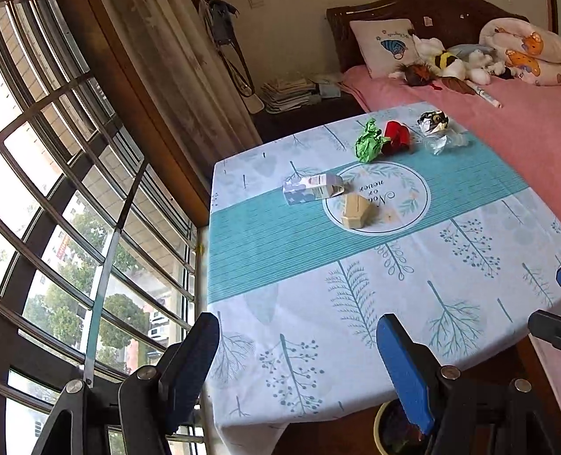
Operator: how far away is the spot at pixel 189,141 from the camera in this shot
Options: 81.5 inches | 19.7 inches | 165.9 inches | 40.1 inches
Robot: 40.1 inches
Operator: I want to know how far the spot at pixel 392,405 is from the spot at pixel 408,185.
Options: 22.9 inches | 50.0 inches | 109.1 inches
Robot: 22.9 inches
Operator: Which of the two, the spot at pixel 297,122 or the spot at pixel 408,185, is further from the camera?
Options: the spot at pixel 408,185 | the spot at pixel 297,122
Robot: the spot at pixel 297,122
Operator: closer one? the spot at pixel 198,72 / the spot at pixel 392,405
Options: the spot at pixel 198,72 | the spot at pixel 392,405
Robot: the spot at pixel 392,405
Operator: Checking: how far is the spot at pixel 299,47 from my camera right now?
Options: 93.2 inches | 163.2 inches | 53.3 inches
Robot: 53.3 inches
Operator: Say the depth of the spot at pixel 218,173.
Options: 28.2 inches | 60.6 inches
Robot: 28.2 inches
